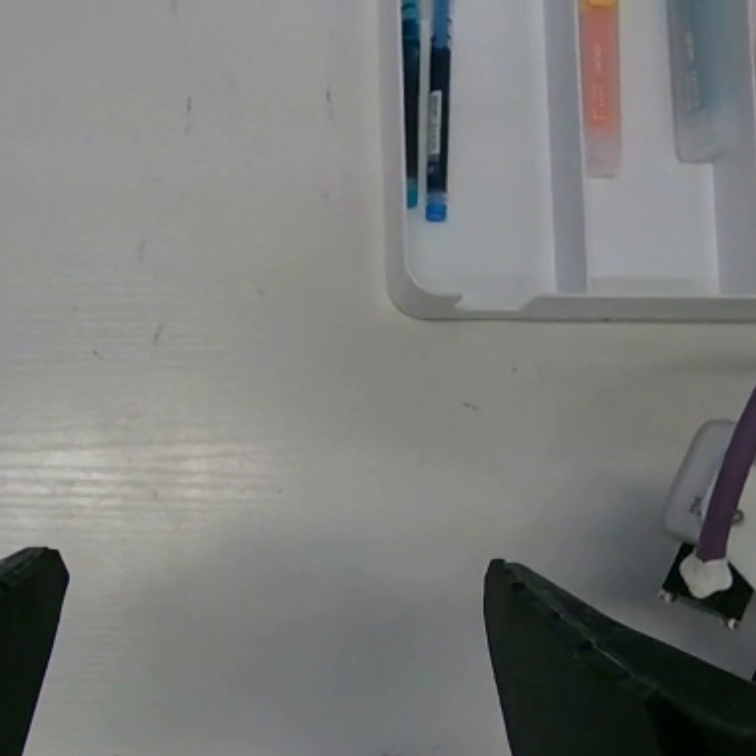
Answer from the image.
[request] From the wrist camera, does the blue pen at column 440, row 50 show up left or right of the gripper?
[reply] right
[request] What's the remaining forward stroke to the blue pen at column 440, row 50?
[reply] 298 mm
